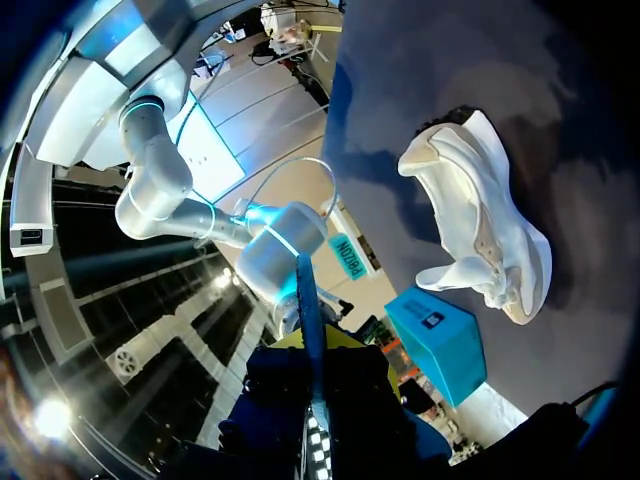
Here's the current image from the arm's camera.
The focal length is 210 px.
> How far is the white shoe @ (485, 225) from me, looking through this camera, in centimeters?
Maybe 14.4 centimeters.
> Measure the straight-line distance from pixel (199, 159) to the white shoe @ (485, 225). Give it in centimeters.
My estimate is 196.7 centimeters.
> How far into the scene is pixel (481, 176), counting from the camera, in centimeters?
About 14.4 centimeters.
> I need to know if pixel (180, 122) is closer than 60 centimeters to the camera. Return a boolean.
false
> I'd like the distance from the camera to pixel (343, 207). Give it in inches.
Close to 73.6 inches.
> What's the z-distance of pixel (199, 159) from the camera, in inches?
It's about 60.3 inches away.
